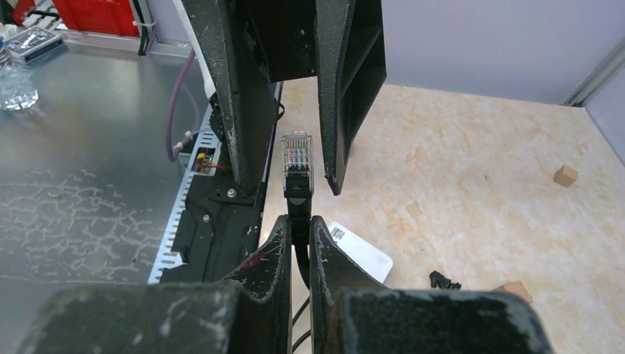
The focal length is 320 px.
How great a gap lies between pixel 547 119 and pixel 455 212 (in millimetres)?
381

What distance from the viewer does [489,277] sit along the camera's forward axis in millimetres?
465

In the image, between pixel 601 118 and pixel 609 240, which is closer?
pixel 609 240

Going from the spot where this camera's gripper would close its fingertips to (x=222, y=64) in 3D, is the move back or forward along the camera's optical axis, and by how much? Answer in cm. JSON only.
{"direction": "back", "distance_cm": 2.6}

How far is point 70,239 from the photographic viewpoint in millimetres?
426

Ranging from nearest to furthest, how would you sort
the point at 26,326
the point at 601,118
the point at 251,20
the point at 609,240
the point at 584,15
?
the point at 251,20 < the point at 26,326 < the point at 609,240 < the point at 584,15 < the point at 601,118

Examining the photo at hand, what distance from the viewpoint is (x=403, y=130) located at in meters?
0.627

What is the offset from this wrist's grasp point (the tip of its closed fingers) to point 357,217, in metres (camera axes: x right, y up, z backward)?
(0.074, -0.039, -0.353)

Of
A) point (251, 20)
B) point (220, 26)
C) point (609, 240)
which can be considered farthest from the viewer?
point (609, 240)

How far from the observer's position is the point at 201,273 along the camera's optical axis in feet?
1.371

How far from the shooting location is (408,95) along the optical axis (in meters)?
0.695

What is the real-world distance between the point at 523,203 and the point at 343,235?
343mm

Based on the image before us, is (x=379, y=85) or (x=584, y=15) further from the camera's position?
(x=584, y=15)

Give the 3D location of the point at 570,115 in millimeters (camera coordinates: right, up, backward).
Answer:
(586, 145, -718)

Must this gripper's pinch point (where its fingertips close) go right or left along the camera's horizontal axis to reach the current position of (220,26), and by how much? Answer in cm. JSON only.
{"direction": "left", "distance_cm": 3.1}

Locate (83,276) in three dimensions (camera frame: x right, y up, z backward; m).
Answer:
(-0.291, -0.124, -0.400)

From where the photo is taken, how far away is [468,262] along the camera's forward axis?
475mm

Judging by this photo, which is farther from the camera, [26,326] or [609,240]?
[609,240]

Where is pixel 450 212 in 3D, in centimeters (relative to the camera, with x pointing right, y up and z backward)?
(22.8, -5.4, -52.6)

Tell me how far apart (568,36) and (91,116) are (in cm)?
95.6

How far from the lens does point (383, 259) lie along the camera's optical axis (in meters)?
0.439

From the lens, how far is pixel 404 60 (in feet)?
2.380

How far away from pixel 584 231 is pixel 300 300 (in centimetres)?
62.5

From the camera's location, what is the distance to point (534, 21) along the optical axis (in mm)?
641

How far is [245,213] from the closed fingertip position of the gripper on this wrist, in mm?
349

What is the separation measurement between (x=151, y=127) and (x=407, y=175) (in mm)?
459

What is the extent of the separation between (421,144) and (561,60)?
41.8 centimetres
